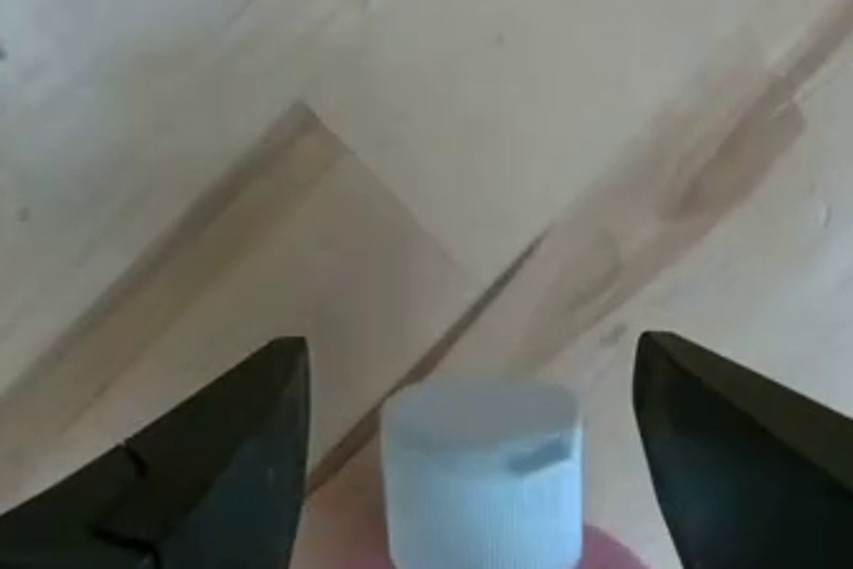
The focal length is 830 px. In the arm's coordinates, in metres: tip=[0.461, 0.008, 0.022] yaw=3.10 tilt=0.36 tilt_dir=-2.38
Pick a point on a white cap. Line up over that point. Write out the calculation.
White cap: pixel (482, 479)
Going straight down, the gripper lands at: (473, 364)
Error right in the picture ≈ -0.005 m
Error up in the picture ≈ -0.011 m
Picture right, in the arm's axes = (cos(yaw), sin(yaw)) = (cos(3.10), sin(3.10)) = (-0.999, 0.042)
Picture up, in the arm's axes = (-sin(yaw), cos(yaw)) = (-0.042, -0.999)
Move = error right × picture right + error up × picture up = -0.005 × (-0.999, 0.042) + (-0.011) × (-0.042, -0.999) = (0.005, 0.011) m
Goal = tip + move = (0.461, 0.008) + (0.005, 0.011) = (0.466, 0.019) m
Distance to move = √(0.005² + 0.011²) = 0.012 m
Lined up to begin with (within 0.02 m)? 0.012 < 0.02, so yes
